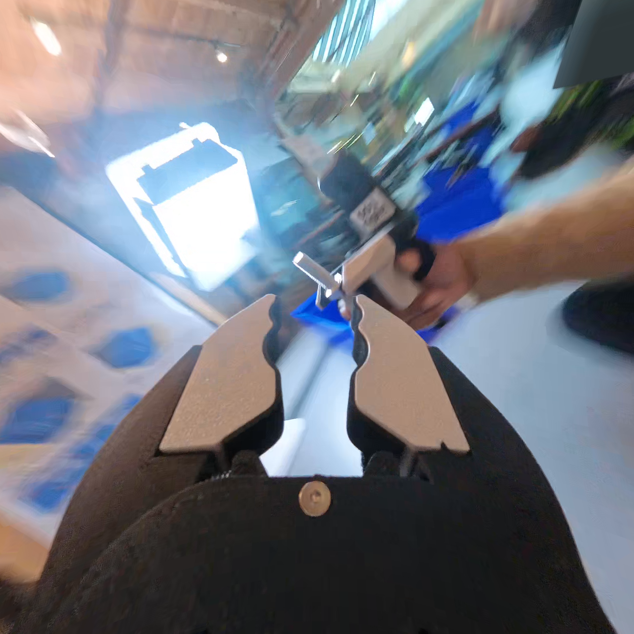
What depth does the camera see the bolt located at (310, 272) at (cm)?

17.9 cm.

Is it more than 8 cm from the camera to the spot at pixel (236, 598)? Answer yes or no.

No.

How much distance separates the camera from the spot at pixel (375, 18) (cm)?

445.5 cm.

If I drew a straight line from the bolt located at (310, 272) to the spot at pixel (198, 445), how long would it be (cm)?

13.3 cm.

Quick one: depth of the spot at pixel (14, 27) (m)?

2.083 m.

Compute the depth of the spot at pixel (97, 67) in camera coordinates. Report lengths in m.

2.686 m.

